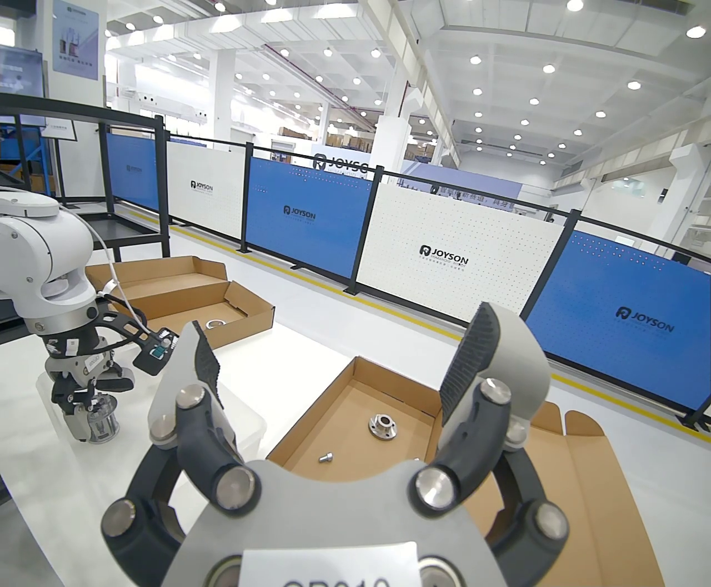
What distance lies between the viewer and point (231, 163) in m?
1.90

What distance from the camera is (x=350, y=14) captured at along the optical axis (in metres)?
2.54

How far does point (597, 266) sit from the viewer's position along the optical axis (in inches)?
46.23

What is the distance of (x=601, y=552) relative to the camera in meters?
0.27

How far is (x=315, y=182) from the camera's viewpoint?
5.438 feet

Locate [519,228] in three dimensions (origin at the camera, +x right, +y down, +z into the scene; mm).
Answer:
(821, -268, 1251)

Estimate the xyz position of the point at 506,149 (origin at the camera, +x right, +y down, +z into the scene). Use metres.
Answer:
(3.319, -2.816, 5.410)

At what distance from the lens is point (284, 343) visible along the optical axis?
2.245 feet

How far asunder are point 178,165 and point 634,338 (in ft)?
10.40

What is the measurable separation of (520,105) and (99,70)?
5503mm

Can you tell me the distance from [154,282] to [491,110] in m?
5.60

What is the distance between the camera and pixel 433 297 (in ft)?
5.05

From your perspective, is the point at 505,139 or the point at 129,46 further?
the point at 505,139

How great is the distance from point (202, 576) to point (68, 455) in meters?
0.51

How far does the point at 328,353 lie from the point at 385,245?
1.01 metres

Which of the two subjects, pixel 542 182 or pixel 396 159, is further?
pixel 542 182

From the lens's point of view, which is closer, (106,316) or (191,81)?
(106,316)

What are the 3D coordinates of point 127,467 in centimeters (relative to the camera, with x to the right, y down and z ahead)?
(-30.4, 25.2, 35.2)

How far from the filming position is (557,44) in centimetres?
252.2

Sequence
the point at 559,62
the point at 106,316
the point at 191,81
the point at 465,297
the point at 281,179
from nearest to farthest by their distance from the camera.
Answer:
the point at 106,316 → the point at 465,297 → the point at 281,179 → the point at 559,62 → the point at 191,81

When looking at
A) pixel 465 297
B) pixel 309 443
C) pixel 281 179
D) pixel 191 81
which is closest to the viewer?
pixel 309 443

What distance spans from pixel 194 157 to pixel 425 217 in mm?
1831

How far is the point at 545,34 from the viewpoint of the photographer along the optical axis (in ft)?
8.08
